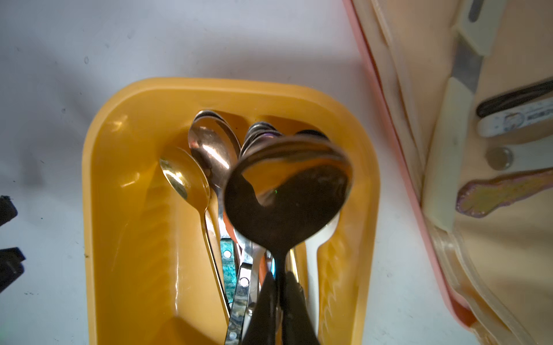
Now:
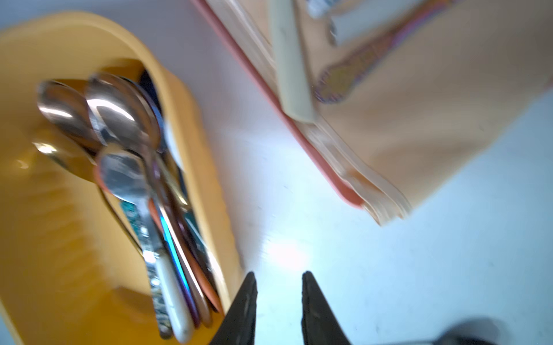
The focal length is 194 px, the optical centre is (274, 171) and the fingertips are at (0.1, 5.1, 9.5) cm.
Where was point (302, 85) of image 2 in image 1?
[454, 196]
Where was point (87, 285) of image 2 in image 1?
[156, 309]
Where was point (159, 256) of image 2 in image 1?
[251, 313]
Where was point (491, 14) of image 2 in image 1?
out of view
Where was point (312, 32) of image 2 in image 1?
[473, 147]
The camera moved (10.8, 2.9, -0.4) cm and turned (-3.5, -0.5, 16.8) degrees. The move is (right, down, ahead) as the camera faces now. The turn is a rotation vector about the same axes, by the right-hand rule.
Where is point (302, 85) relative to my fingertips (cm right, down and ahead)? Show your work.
Match in image 1: (454, 196)
Lens distortion: small
Without the rotation = (454, 196) rotated by (3.5, 0.5, -16.8) degrees = (455, 131)
Disparity in x = 455 - 302 = 153 px
Pixels from centre = 455 - 274 = 181 px
Depth = (focal length * move right - pixels from centre * move ahead) / disparity = (194 * 10.8 - 181 * (-0.4)) / 153 = (2095.2 - (-72.4)) / 153 = 2167.6 / 153 = 14.2 cm
Right of the camera: about 2.0 cm
Down from the camera: about -5.9 cm
From the fingertips = (right, down, depth) - fingertips = (2.0, -5.9, 14.2) - (0.1, 5.1, 9.5) = (1.9, -11.0, 4.7) cm
If I closed now, would that point be between the fingertips? no
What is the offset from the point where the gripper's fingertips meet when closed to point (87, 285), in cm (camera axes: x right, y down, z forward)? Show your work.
Match in image 1: (156, 309)
Lens distortion: small
Without the rotation = (156, 309) rotated by (3.5, 0.5, -16.8) degrees = (204, 318)
Disparity in x = 204 - 87 = 117 px
Pixels from centre = 204 - 274 = -70 px
Depth = (focal length * move right - pixels from centre * move ahead) / disparity = (194 * 10.8 - (-70) * (-0.4)) / 117 = (2095.2 - 28) / 117 = 2067.2 / 117 = 17.7 cm
Right of the camera: about -17.2 cm
Down from the camera: about 9.8 cm
From the fingertips = (right, down, depth) - fingertips = (-17.2, 9.8, 17.7) - (0.1, 5.1, 9.5) = (-17.3, 4.7, 8.2) cm
If I closed now, would that point be between the fingertips? no
